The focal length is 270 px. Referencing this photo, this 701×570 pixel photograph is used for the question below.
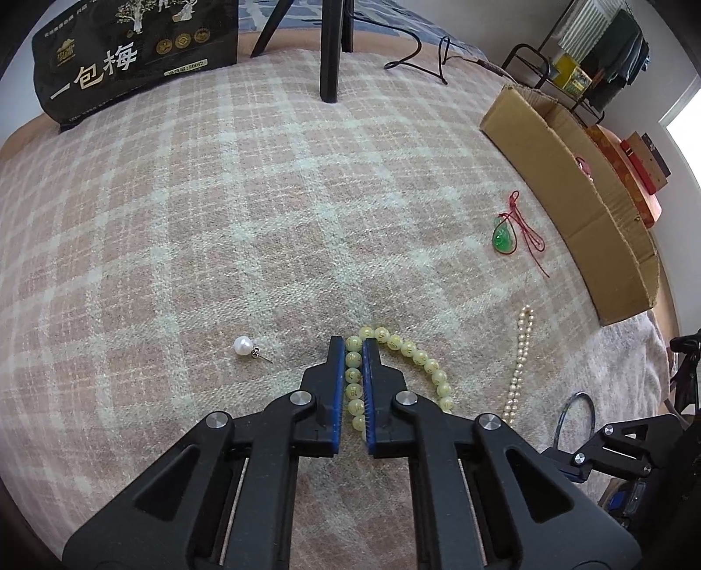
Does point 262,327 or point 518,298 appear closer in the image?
point 262,327

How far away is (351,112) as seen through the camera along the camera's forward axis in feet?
0.622

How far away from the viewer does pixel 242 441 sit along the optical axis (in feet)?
0.199

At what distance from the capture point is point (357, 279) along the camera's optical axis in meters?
0.136

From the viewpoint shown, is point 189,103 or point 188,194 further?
point 189,103

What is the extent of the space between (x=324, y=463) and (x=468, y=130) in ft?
0.957

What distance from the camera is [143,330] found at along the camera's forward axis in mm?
100

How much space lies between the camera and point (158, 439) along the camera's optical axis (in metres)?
0.083

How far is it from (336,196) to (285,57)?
0.209 meters

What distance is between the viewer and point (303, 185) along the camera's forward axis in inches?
5.93

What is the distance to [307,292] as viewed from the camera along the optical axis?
128 millimetres

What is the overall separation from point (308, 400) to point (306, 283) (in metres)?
0.064

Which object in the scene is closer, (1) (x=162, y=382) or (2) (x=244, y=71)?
(1) (x=162, y=382)

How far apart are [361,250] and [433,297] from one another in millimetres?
47

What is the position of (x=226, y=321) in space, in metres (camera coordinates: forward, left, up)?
(0.114, 0.058, -0.021)

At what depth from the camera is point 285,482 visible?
46mm

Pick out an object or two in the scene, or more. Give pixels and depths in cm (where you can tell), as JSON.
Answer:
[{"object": "pink-and-cream plaid blanket", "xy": [218, 197], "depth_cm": 13.5}, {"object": "single pearl earring", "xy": [244, 346], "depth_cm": 10.8}, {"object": "open cardboard box", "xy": [569, 197], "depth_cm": 17.1}, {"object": "yellow-green bead bracelet", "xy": [407, 347]}]

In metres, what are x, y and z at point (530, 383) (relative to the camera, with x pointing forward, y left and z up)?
(0.136, -0.115, -0.069)
